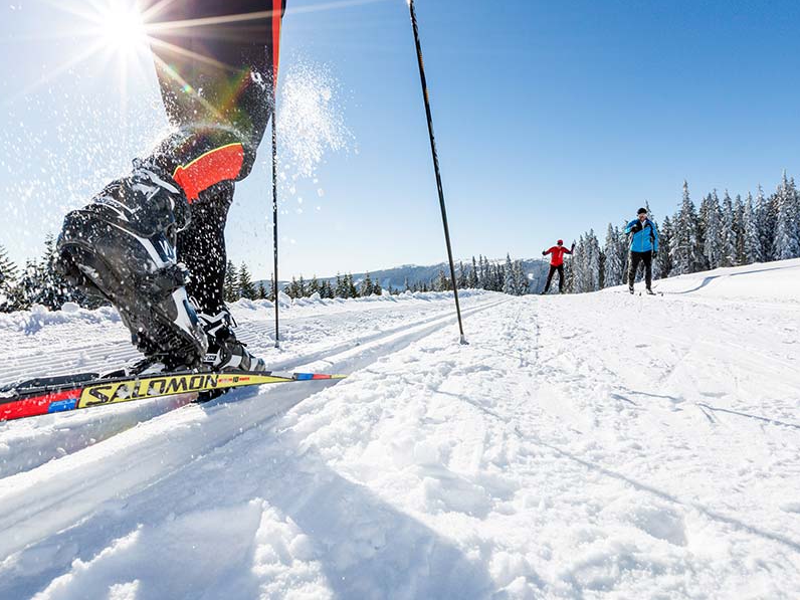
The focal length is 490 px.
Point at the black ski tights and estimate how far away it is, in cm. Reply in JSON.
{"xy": [206, 247], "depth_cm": 87.8}
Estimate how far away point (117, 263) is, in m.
0.660
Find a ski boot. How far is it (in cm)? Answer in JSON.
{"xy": [137, 264], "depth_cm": 66.5}
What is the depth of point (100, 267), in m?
0.665
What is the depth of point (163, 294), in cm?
69.2
